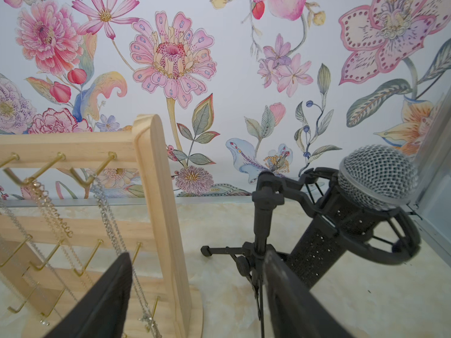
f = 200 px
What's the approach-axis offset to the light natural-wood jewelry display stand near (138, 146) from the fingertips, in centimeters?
5.1 cm or so.
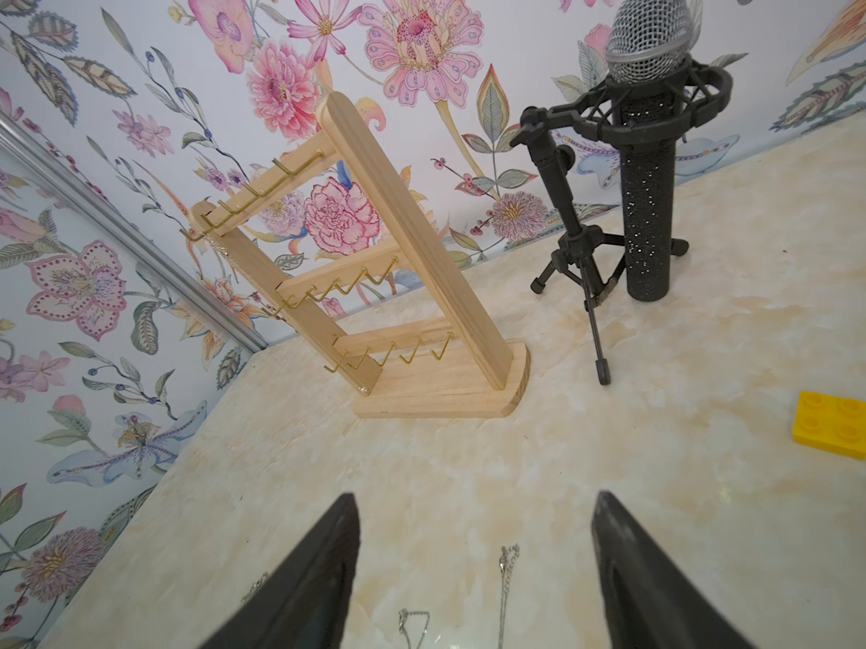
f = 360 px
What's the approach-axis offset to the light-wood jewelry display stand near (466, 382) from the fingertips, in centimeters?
26.9 cm or so.
